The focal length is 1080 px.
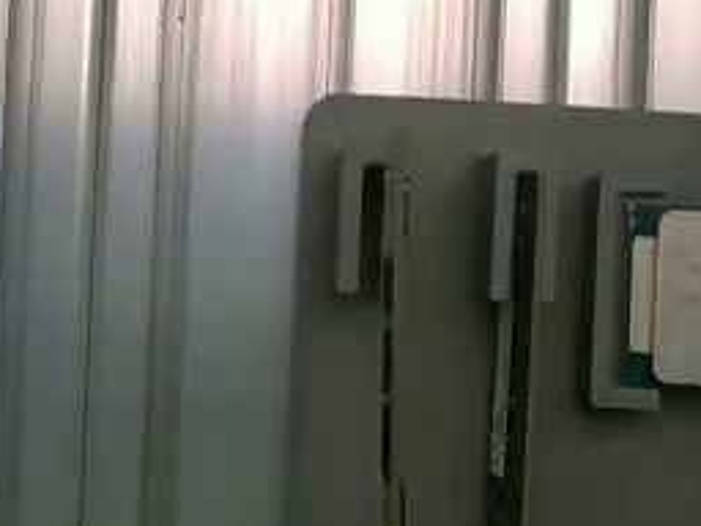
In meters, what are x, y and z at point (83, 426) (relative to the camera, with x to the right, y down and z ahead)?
(-0.069, 0.042, 0.276)

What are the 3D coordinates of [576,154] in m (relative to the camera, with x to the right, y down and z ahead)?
(0.058, -0.028, 0.278)

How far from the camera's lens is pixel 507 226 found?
25.4 centimetres

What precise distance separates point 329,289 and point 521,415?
0.188 ft

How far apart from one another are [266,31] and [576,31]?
8.2cm

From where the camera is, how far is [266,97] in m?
0.279

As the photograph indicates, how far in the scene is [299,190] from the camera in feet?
0.909

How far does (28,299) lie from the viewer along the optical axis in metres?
0.275

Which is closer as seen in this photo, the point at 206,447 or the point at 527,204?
the point at 527,204

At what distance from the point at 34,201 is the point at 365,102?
0.089 m

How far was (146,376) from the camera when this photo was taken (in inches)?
10.91

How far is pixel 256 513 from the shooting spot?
27.8 cm

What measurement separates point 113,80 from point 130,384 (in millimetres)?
79

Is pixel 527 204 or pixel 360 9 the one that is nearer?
pixel 527 204

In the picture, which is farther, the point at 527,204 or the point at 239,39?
the point at 239,39

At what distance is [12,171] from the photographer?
0.276 m

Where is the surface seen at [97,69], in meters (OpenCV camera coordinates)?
(-0.066, -0.050, 0.277)

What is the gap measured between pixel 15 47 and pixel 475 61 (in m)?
0.121

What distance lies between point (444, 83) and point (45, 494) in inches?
5.83

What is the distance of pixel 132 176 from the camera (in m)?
0.277

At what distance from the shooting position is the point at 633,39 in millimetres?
287
